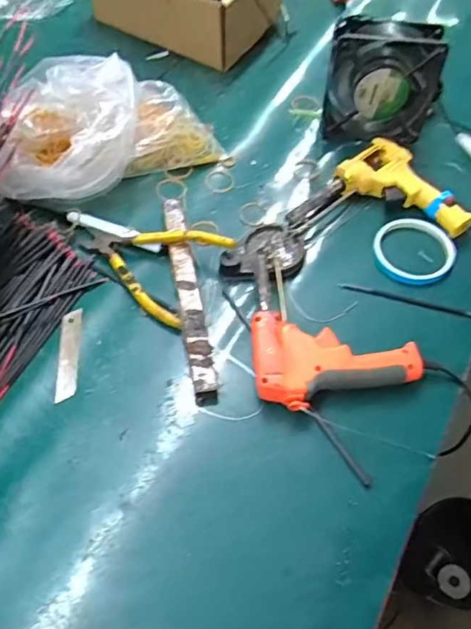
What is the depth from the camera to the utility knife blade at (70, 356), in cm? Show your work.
Edge pixels: (73, 311), (65, 401)
True size across the line of sight ≈ 8.4 cm
Apparent size = sqrt((73 - 65)^2 + (401 - 311)^2) = 90 px
Focal length ≈ 530 px
Depth = focal length * true size / apparent size = 530 * 8.4 / 90 = 49.5 cm
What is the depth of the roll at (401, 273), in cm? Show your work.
Edge pixels: (372, 250), (457, 250)
True size across the line of sight ≈ 9.1 cm
Apparent size = 457 - 372 = 85 px
Depth = focal length * true size / apparent size = 530 * 9.1 / 85 = 56.7 cm
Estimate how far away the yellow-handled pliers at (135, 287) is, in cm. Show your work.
Edge pixels: (92, 242), (234, 242)
True size across the line of sight ≈ 14.3 cm
Apparent size = 234 - 92 = 142 px
Depth = focal length * true size / apparent size = 530 * 14.3 / 142 = 53.4 cm
